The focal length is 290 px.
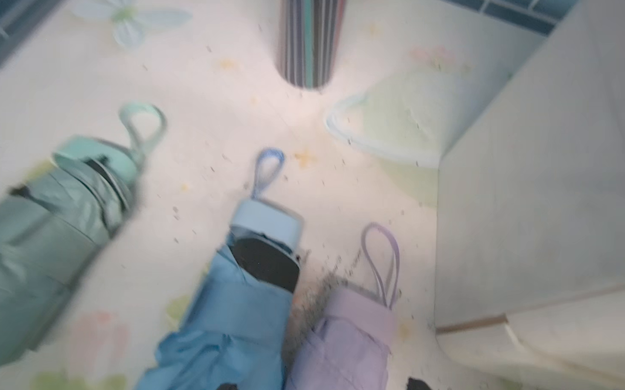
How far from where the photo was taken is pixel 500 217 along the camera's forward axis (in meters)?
0.189

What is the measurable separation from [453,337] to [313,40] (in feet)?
0.867

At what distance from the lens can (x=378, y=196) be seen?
10.86 inches

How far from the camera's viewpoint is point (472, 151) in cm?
25.1

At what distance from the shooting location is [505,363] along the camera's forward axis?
0.565 feet

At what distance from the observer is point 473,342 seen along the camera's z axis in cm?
18.4

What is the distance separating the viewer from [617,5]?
0.155m

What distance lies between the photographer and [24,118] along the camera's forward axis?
0.262 meters

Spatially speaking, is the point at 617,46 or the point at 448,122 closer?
the point at 617,46

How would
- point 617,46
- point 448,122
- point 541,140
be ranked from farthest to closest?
point 448,122 → point 541,140 → point 617,46

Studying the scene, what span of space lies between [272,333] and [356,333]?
0.186 feet

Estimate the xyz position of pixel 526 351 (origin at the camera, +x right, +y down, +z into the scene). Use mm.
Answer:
(120, 82, 150)

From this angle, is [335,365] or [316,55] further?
[316,55]

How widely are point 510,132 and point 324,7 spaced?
17.5 cm

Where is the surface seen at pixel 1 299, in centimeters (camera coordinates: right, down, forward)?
(-18.0, 5.7, 16.6)

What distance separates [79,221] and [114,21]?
9.42 inches

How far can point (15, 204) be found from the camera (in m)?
0.182

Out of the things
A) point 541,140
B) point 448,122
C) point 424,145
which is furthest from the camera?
point 448,122

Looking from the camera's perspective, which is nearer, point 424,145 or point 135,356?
point 135,356

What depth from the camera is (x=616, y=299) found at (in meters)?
0.109

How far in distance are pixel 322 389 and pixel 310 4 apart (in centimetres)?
27.3

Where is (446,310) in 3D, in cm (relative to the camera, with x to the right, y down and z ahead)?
(10.6, 8.6, 21.7)

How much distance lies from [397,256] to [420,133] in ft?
0.466
